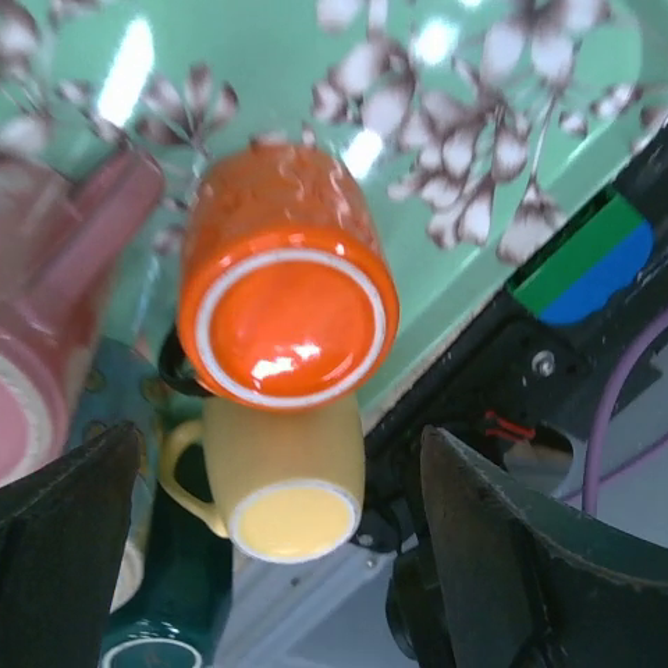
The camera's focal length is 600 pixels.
1. On screen, is the tray near column 484, row 105 positioned down or up compared with the pale mug near column 283, row 458?
Up.
2. In the camera's frame, what displacement brings the tray near column 484, row 105 to where the orange mug near column 283, row 333 is? Give left/right, up/down and forward/back. (in cm)
Left by 8.7cm, then down by 10.2cm, then back by 4.5cm.
3. In terms of the image's left and right, which way does the tray near column 484, row 105 go to reach the pale mug near column 283, row 458?
Left.
4. Can you tell me whether moving the gripper 10cm forward would leave its fingertips short of the pale mug near column 283, row 458?
No.
